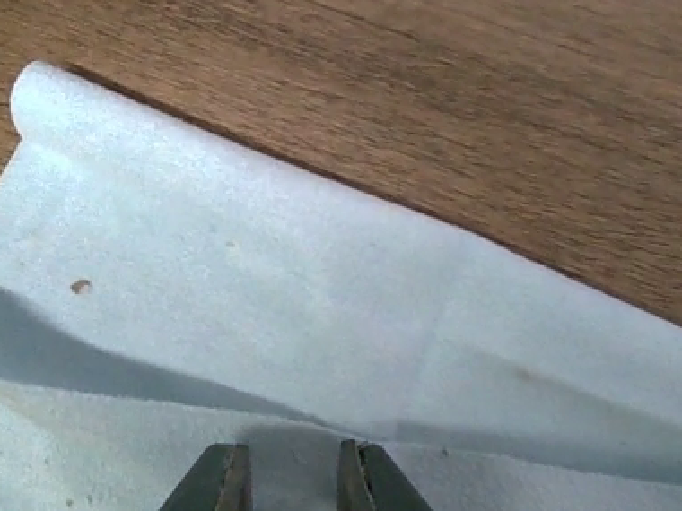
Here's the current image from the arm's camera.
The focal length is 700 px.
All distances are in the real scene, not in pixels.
| Distance (pixel column 318, row 42, pixel column 244, row 357) | 5.3 cm. |
| line length pixel column 607, row 110 to pixel column 598, row 493 | 5.7 cm. |
| camera-to-pixel column 607, row 110 distance | 11.2 cm. |
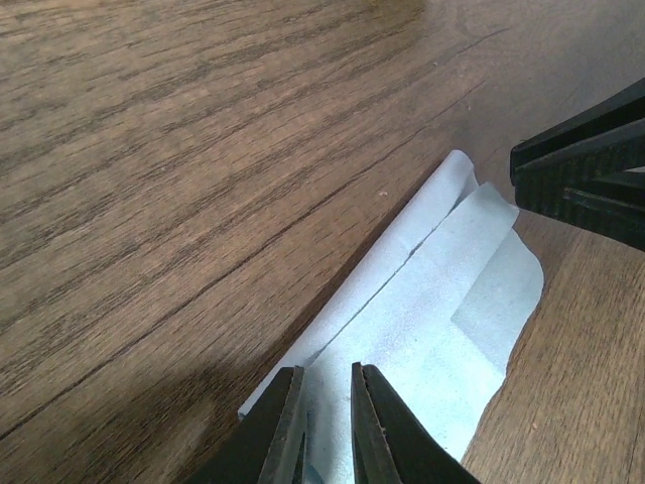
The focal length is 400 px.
| Distance (pixel column 79, row 95, pixel column 217, row 282) | 6.7 cm. |
| line length pixel column 182, row 22 to pixel column 497, row 346 | 16.3 cm. |
| camera-to-pixel column 211, row 291 distance | 10.9 cm. |
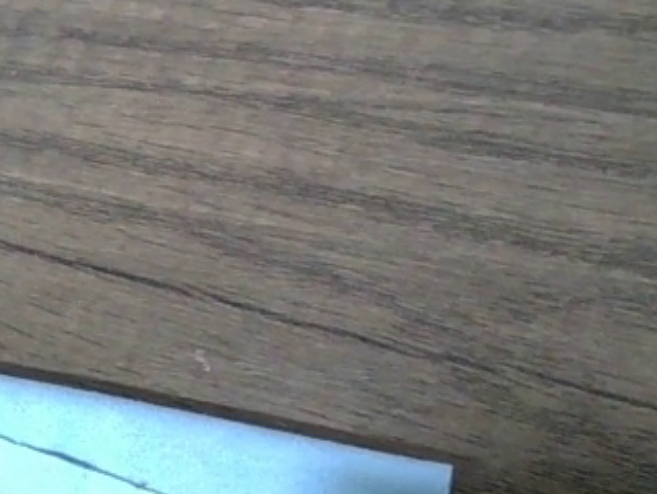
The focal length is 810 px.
| Distance (pixel column 291, row 245, pixel column 48, row 112) | 6.1 cm. |
| line length pixel column 60, row 27 to pixel column 373, row 159 | 7.5 cm. |
| camera-to-pixel column 373, row 159 distance | 13.9 cm. |
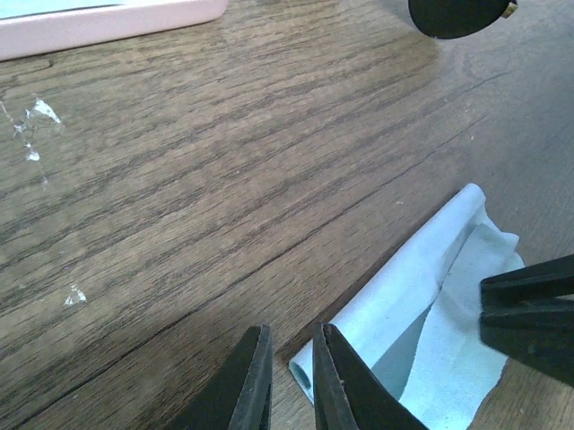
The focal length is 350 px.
| Distance (pixel column 214, row 260, pixel column 335, row 113) | 9.6 cm. |
| line length pixel column 249, row 183 to pixel column 162, row 83 | 5.3 cm. |
| camera-to-pixel column 162, row 83 distance | 13.9 cm. |
